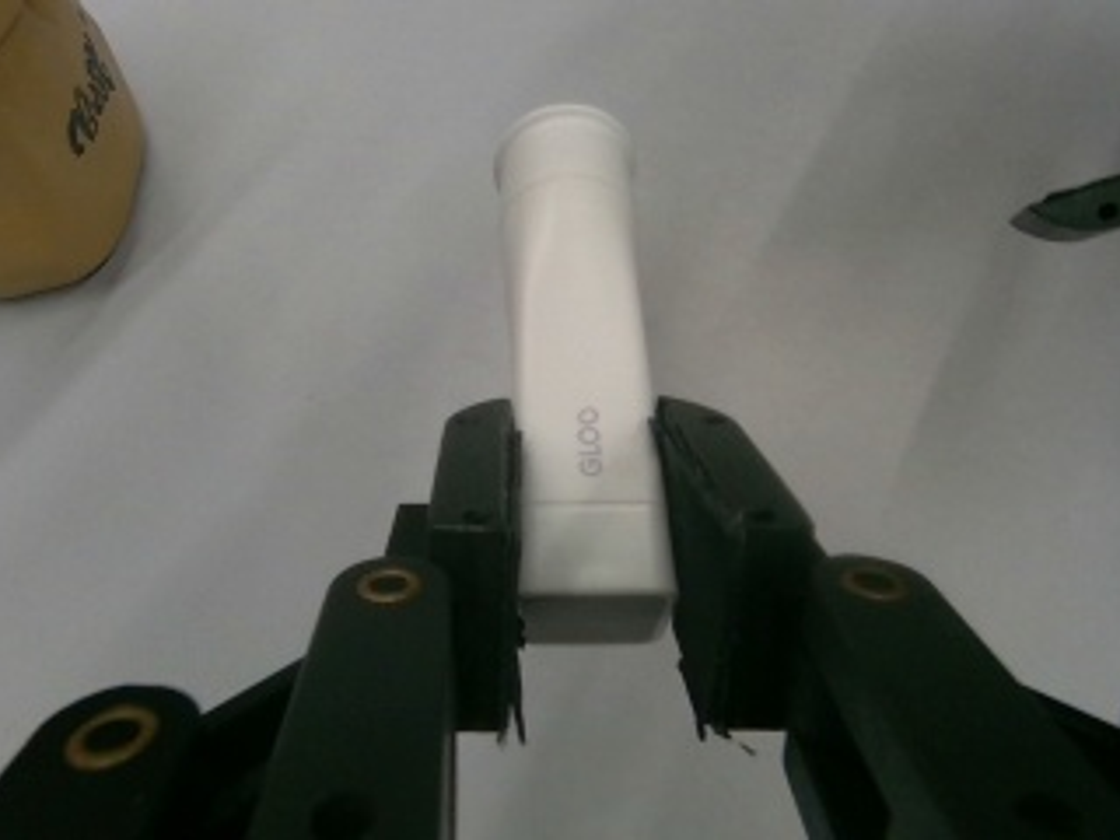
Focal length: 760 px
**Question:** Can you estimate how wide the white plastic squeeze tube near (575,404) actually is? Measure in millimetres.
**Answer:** 16 millimeters.

